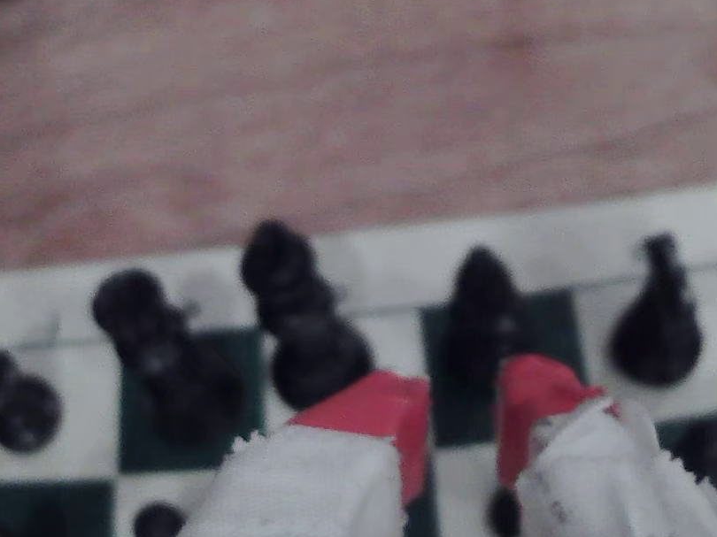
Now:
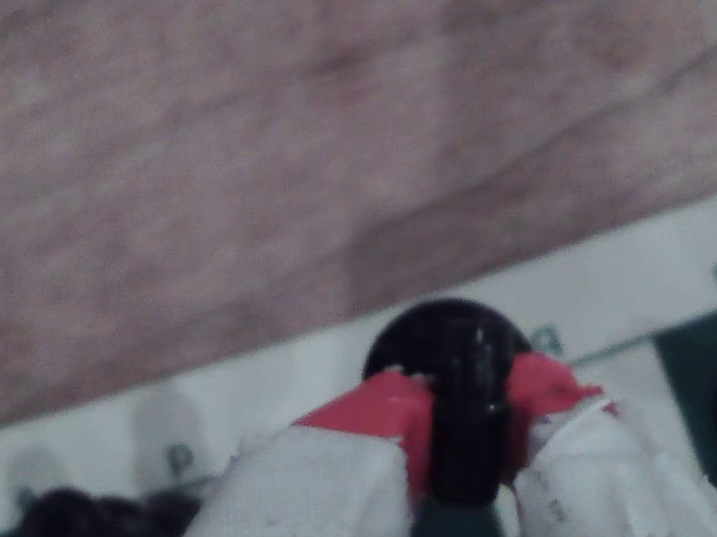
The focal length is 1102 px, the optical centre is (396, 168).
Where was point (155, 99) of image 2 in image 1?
[365, 43]
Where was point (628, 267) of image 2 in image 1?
[709, 215]
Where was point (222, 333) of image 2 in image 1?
[392, 210]
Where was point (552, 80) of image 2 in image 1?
[672, 84]
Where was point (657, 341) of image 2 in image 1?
out of view
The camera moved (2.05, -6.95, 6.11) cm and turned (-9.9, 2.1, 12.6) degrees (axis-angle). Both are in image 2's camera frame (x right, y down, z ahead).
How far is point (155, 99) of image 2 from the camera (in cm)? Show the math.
Same point in image 1: (365, 43)
Lens distortion: small
Corrected for the turn = (365, 43) rotated by (9.9, -2.1, -12.6) degrees = (274, -140)
Shift in y = -140 - 99 = -239 px
Pixels from centre = -140 - 168 = -308 px
Depth = (focal length · move down - pixels from centre · move ahead) / shift = (1102 · (-6.95) - (-308) · 6.11) / (-239) = (-7658.9 - (-1881.88)) / (-239) = -5777.02 / (-239) = 24.2 cm
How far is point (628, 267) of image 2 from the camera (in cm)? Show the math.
Same point in image 1: (709, 215)
Lens distortion: too large to triangulate
Estimated depth ≈ 20.5 cm
